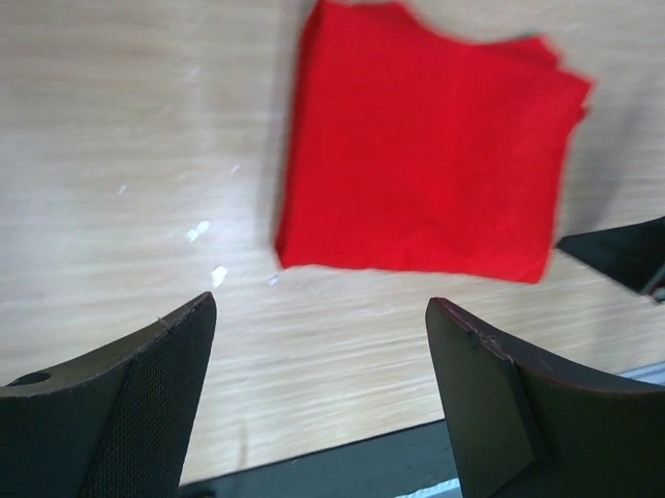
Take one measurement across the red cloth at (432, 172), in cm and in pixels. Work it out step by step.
Real span ≈ 19.6 cm
Edge pixels: (420, 270), (449, 36)
Span in the image = √((449 − 420)² + (270 − 36)²) = 236 px
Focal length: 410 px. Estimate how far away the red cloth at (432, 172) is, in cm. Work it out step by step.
Distance from the camera = focal length × real span ÷ span in the image = 410 × 19.6 ÷ 236 = 34.1 cm
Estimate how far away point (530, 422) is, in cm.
7.4
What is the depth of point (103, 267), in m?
0.303
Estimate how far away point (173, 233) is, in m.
0.312
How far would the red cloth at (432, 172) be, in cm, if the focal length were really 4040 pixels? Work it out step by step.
Distance from the camera = focal length × real span ÷ span in the image = 4040 × 19.6 ÷ 236 = 335.5 cm
